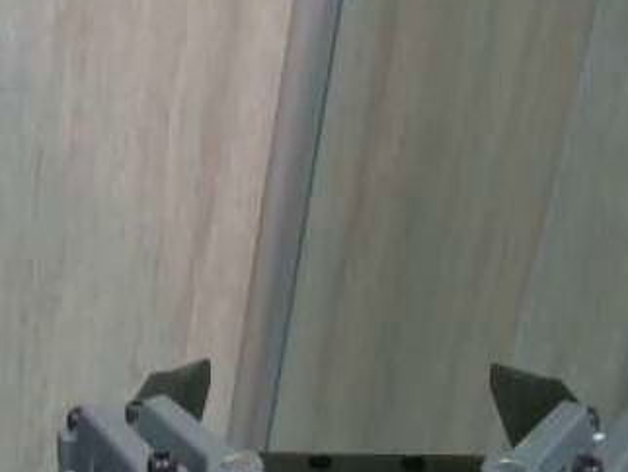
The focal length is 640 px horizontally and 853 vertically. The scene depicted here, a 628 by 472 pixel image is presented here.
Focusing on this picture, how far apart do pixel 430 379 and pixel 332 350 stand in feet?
0.390

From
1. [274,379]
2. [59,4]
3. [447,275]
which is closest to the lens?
[59,4]

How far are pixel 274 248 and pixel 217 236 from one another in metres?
0.065

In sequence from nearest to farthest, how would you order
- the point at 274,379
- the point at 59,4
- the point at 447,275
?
the point at 59,4
the point at 447,275
the point at 274,379

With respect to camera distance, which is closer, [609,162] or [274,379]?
[609,162]

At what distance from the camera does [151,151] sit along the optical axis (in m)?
0.585

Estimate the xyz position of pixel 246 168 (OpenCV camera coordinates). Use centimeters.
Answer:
(-7.1, -5.5, 67.6)

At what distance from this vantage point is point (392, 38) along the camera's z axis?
612 millimetres

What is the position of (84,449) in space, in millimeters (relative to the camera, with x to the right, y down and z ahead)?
(-54, 37, 154)

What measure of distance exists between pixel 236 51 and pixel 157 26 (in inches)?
3.65

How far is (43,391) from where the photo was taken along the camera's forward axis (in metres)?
0.581

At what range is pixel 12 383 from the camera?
1.833ft

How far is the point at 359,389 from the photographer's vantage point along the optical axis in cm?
66.8

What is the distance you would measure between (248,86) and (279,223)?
0.389 ft

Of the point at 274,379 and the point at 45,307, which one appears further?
the point at 274,379

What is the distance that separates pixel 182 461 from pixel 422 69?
49.7 cm

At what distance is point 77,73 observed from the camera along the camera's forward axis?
51.3 cm

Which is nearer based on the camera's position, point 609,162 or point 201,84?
point 609,162

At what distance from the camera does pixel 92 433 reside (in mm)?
151

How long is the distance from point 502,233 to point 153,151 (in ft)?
1.046

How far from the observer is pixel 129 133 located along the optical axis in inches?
22.23

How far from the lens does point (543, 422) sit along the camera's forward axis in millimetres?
142

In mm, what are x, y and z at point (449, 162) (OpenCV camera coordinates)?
(124, -51, 581)
